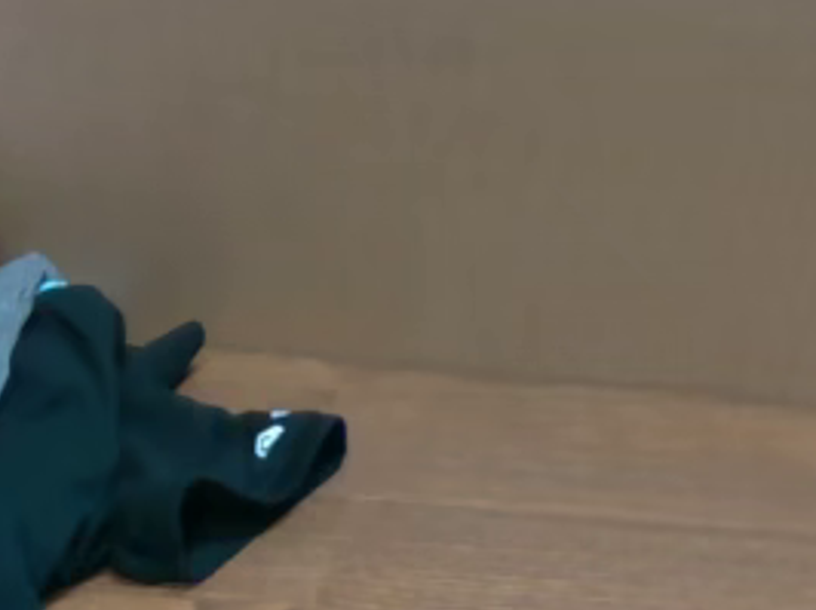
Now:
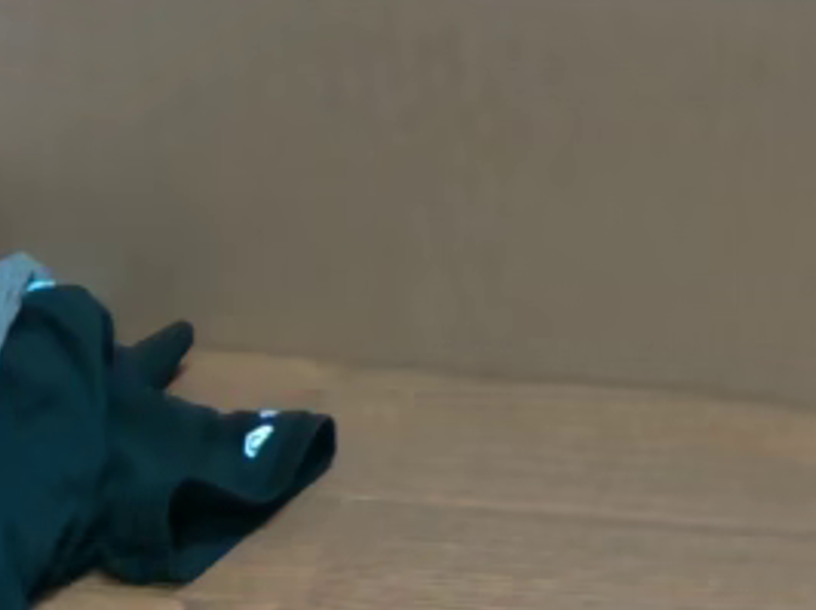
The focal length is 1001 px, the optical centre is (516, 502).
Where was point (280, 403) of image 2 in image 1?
[291, 403]
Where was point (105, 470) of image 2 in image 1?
[117, 470]
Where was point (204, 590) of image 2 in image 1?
[215, 589]
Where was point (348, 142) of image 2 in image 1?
[359, 143]
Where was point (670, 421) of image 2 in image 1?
[680, 423]
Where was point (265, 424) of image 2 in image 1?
[276, 425]
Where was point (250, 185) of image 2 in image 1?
[261, 186]
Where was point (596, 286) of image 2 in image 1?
[607, 288]
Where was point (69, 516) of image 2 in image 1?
[81, 515]
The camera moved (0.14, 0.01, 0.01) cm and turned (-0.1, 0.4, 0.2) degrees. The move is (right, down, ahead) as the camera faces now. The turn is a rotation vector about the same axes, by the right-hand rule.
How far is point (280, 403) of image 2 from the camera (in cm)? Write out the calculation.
Match in image 1: (291, 403)
Lens distortion: small
Without the rotation = (291, 403) rotated by (0.1, -0.4, -0.2) degrees = (283, 402)
Disparity in x = 283 - 280 = 3 px, too small to triangulate
Depth ≈ 55.7 cm
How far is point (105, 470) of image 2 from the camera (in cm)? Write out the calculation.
Match in image 1: (117, 470)
Lens distortion: small
Without the rotation = (117, 470) rotated by (0.1, -0.4, -0.2) degrees = (109, 470)
Disparity in x = 109 - 105 = 4 px, too small to triangulate
Depth ≈ 43.5 cm
